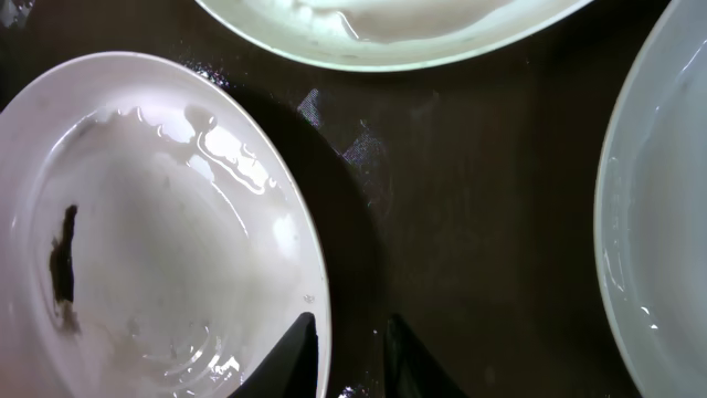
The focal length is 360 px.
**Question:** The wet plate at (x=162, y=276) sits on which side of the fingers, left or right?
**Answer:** Left

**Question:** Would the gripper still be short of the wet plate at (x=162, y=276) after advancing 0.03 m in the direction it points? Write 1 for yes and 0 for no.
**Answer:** 1

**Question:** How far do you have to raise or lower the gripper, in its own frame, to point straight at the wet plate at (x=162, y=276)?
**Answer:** 0.020 m down

